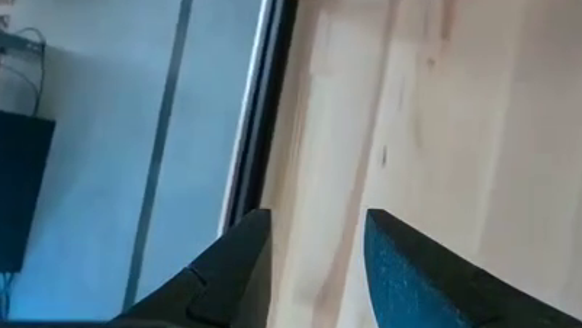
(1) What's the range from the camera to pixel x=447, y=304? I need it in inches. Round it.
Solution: 3
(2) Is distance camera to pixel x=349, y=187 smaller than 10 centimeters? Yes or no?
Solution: no
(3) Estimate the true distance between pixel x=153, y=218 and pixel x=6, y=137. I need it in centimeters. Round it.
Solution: 102
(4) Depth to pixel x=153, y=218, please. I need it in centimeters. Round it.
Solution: 188
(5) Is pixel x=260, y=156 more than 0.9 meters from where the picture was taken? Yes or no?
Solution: no
